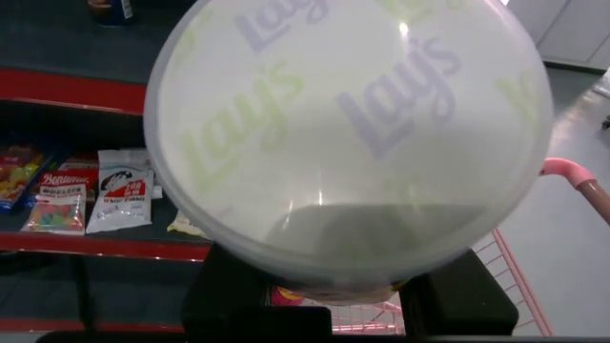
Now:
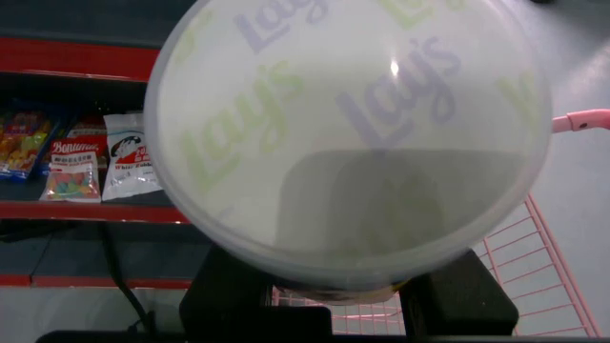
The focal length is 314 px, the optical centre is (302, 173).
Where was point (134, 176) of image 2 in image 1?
[122, 210]
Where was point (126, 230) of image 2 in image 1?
[103, 269]
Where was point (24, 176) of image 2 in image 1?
[8, 206]
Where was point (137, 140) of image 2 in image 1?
[128, 175]
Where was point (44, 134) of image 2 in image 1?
[35, 166]
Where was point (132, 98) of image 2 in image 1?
[128, 136]
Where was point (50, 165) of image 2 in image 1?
[38, 196]
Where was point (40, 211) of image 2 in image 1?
[19, 241]
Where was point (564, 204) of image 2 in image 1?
[542, 255]
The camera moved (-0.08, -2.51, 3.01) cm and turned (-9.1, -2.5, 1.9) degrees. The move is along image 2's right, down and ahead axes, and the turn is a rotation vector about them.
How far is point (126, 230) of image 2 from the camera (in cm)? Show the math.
In image 1: (103, 269)
Lens distortion: small
Corrected for the turn = (103, 269) rotated by (9.1, 2.5, -1.9) degrees = (131, 221)
Parallax in y = 221 - 230 = -9 px, too small to triangulate
Estimated depth: about 105.5 cm
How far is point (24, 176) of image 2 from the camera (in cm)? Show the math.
In image 1: (8, 206)
Lens distortion: small
Corrected for the turn = (8, 206) rotated by (9.1, 2.5, -1.9) degrees = (35, 165)
Parallax in x = 35 - 24 = 11 px
Pixels from centre = 35 - 302 = -267 px
Depth = (focal length * move right - pixels from centre * move ahead) / parallax = (314 * (-0.08) - (-267) * 3.01) / 11 = (-25.12 - (-803.67)) / 11 = 778.55 / 11 = 70.8 cm
